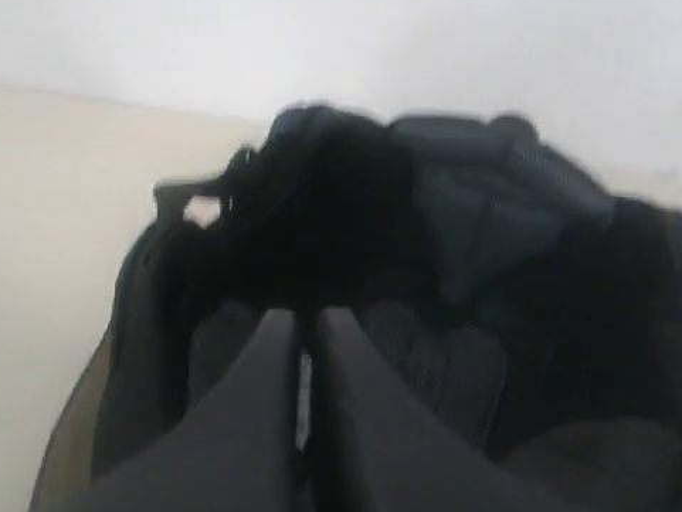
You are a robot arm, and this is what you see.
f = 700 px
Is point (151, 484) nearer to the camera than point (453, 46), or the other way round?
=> point (151, 484)
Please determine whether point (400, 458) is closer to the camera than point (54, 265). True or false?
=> true
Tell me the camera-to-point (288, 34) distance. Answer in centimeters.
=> 61.8cm
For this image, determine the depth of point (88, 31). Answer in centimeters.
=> 62.0cm
